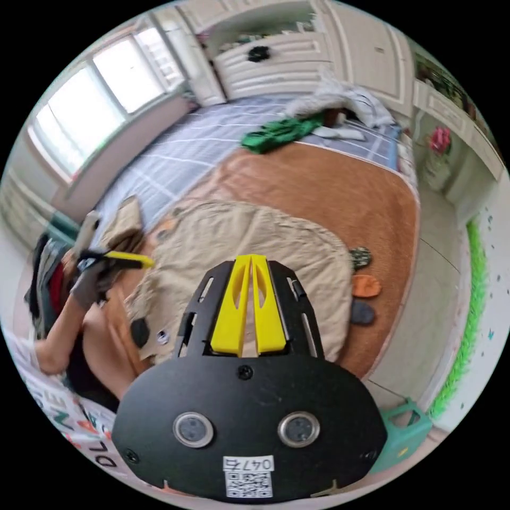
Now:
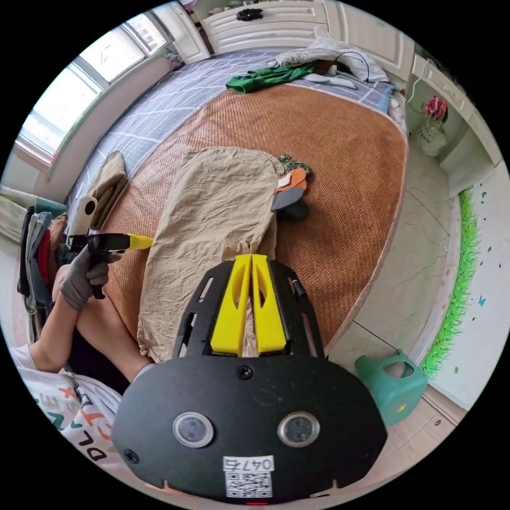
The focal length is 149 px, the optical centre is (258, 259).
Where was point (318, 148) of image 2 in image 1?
[331, 229]
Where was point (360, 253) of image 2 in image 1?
[365, 345]
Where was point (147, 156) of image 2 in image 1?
[163, 214]
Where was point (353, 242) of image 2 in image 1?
[359, 335]
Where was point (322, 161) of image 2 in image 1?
[335, 246]
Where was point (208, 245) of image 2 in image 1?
hidden
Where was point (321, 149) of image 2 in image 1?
[334, 230]
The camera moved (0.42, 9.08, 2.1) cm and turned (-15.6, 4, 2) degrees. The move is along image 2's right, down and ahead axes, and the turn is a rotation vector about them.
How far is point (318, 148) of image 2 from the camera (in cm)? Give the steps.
Match in image 1: (331, 229)
Lens distortion: too large to triangulate
Depth by eye ~ 25.3 cm
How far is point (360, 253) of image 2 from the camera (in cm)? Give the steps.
Match in image 1: (365, 345)
Lens distortion: too large to triangulate
Depth by eye ~ 21.1 cm
